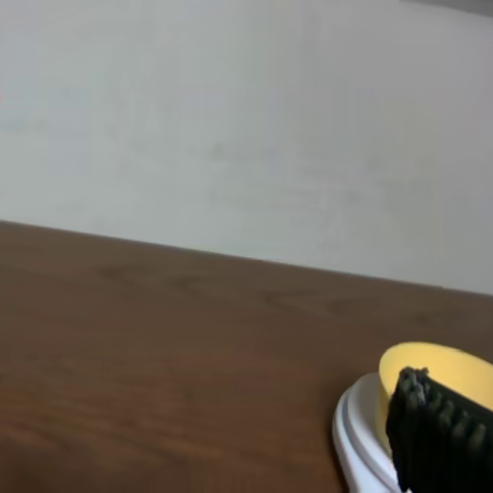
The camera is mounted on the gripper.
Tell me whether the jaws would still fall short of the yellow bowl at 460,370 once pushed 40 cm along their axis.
no

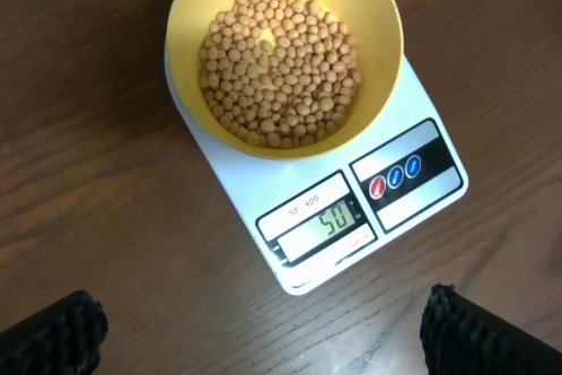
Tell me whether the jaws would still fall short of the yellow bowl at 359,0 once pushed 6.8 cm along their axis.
yes

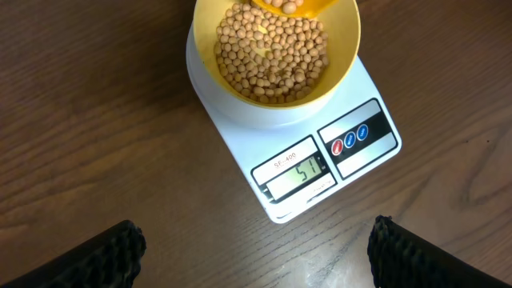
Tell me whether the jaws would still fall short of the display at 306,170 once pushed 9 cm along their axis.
yes

